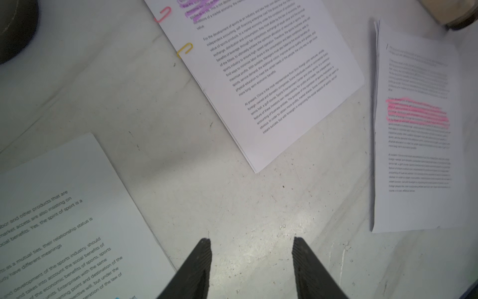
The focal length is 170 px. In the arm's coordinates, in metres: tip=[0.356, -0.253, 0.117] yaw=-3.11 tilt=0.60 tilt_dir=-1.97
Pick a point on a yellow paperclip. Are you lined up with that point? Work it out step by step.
Yellow paperclip: pixel (181, 49)
Going straight down, the gripper lands at: (223, 204)
Error right in the image ≈ -0.047 m
Error up in the image ≈ 0.160 m
Image right, in the arm's axes = (cos(yaw), sin(yaw)) = (cos(-3.11), sin(-3.11)) = (-1.000, -0.032)
Image up, in the arm's axes = (-sin(yaw), cos(yaw)) = (0.032, -1.000)
Move = error right * image right + error up * image up = -0.047 * (-1.000, -0.032) + 0.160 * (0.032, -1.000) = (0.052, -0.158) m
Goal = tip + move = (0.356, -0.253) + (0.052, -0.158) = (0.408, -0.411) m
Distance to move = sqrt(0.052^2 + (-0.158)^2) = 0.166 m
Lined up (within 0.02 m)? 0.166 >= 0.02, so no
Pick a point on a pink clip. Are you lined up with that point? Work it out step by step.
Pink clip: pixel (155, 20)
Going straight down, the gripper lands at: (223, 204)
Error right in the image ≈ -0.074 m
Error up in the image ≈ 0.185 m
Image right, in the arm's axes = (cos(yaw), sin(yaw)) = (cos(-3.11), sin(-3.11)) = (-1.000, -0.032)
Image up, in the arm's axes = (-sin(yaw), cos(yaw)) = (0.032, -1.000)
Move = error right * image right + error up * image up = -0.074 * (-1.000, -0.032) + 0.185 * (0.032, -1.000) = (0.080, -0.183) m
Goal = tip + move = (0.356, -0.253) + (0.080, -0.183) = (0.436, -0.436) m
Distance to move = sqrt(0.080^2 + (-0.183)^2) = 0.200 m
Lined up (within 0.02 m)? 0.200 >= 0.02, so no
